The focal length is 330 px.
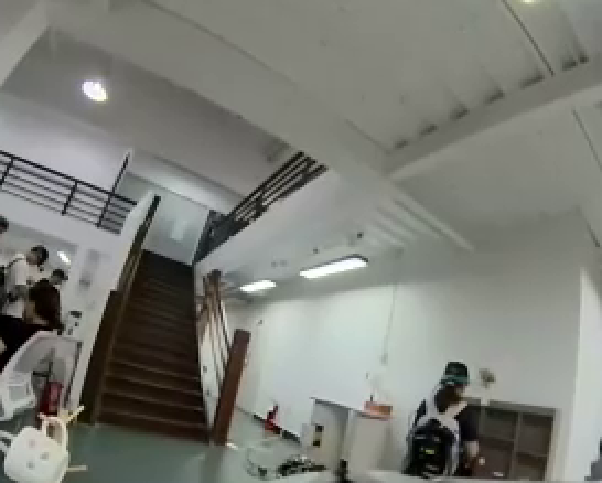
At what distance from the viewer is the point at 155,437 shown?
8.425 feet

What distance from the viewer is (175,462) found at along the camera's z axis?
213.2cm

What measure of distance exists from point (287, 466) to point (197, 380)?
1.694 m

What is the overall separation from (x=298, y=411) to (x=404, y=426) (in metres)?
1.724

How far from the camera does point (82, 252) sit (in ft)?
18.885

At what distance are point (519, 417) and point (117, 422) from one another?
133.42 inches

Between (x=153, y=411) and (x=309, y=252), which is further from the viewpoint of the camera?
(x=309, y=252)

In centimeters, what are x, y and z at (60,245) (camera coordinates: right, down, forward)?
(-458.6, -8.8, 575.8)

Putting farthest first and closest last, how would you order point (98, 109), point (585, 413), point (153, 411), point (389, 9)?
1. point (98, 109)
2. point (153, 411)
3. point (585, 413)
4. point (389, 9)

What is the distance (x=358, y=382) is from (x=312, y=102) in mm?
2689

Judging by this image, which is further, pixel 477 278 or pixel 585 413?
pixel 477 278

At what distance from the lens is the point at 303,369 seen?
4133 mm

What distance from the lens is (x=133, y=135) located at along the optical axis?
630.9 centimetres

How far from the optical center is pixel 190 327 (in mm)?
4624

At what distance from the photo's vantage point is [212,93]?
6.013 feet

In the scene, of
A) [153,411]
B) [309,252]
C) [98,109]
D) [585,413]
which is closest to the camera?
[585,413]

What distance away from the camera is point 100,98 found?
5702 millimetres

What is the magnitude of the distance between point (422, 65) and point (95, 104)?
21.434ft

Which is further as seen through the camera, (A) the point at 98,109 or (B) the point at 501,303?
(A) the point at 98,109

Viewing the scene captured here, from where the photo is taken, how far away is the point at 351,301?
12.927 ft

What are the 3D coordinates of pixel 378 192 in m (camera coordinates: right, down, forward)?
(0.555, -0.364, 2.412)

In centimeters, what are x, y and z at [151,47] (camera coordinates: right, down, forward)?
(-78.1, -103.9, 163.3)

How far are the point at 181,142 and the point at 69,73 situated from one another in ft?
8.047
